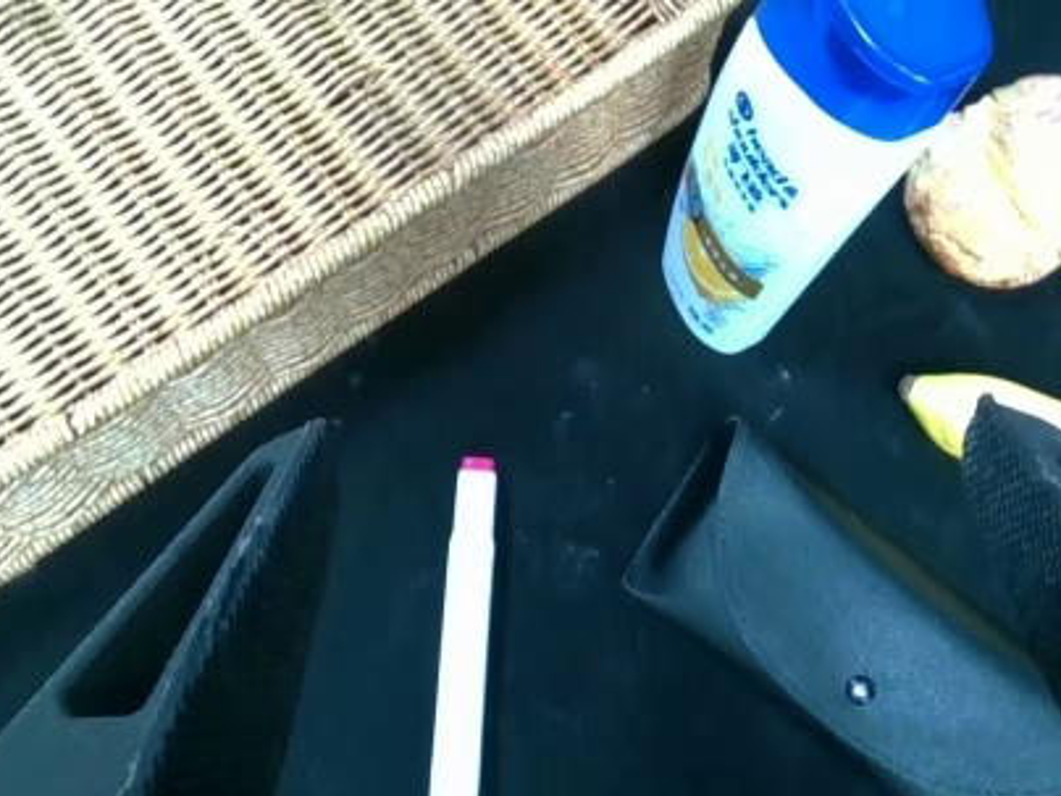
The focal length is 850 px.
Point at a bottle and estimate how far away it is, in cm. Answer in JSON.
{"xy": [852, 69], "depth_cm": 17.9}
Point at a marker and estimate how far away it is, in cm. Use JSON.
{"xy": [460, 684], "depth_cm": 28.8}
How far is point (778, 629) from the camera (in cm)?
27.8
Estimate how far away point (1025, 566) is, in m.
0.10
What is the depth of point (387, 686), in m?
0.29
